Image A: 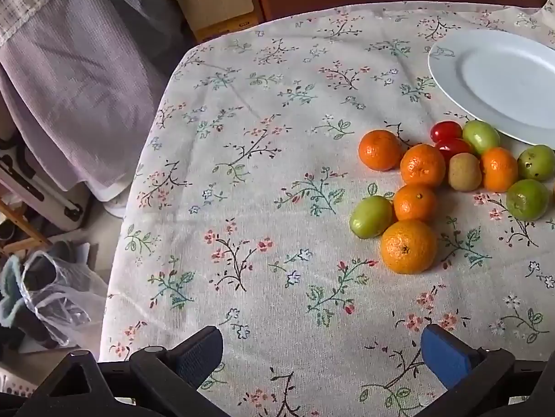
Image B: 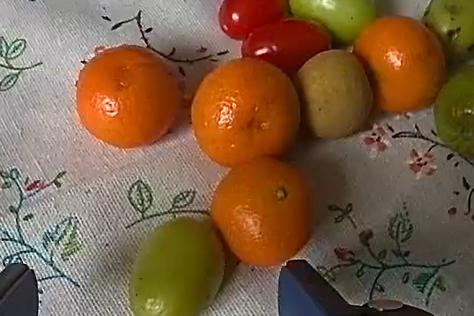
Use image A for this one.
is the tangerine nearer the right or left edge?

right

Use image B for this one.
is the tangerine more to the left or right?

left

